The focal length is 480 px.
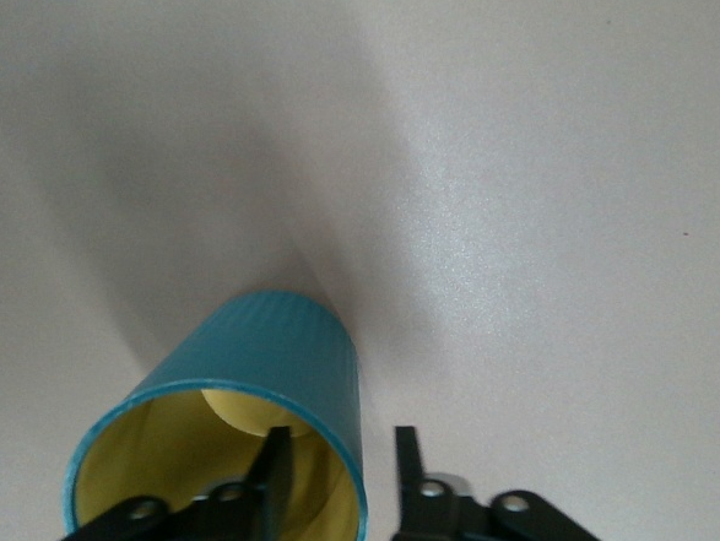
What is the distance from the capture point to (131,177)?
0.191 meters

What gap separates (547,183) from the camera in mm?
192

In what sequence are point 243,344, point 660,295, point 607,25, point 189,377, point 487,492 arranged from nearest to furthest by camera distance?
point 189,377
point 243,344
point 607,25
point 660,295
point 487,492

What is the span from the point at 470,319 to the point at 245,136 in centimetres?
12.0

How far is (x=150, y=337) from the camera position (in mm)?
206

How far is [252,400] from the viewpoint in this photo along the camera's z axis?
210 mm

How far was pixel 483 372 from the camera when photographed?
21.1 centimetres

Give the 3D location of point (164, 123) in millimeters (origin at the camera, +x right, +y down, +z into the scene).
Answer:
(-76, -57, 187)

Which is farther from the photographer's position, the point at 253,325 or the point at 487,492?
the point at 487,492

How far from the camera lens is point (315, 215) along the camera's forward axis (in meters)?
0.195

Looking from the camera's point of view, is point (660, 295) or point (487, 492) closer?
point (660, 295)

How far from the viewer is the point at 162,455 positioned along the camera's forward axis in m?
0.171

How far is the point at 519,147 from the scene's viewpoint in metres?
0.189

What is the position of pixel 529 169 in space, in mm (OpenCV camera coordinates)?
(69, -41, 191)

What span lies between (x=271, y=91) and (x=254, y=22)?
25 millimetres

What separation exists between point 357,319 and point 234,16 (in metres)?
0.127

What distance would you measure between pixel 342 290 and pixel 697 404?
0.175 metres

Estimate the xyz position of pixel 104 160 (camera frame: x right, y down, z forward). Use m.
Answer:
(-0.101, -0.044, 0.190)

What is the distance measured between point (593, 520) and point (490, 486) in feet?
0.189

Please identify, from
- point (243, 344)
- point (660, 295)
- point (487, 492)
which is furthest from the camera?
point (487, 492)

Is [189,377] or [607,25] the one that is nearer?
[189,377]

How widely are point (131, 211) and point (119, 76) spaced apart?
0.168ft

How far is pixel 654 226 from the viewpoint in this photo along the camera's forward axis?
0.645 feet
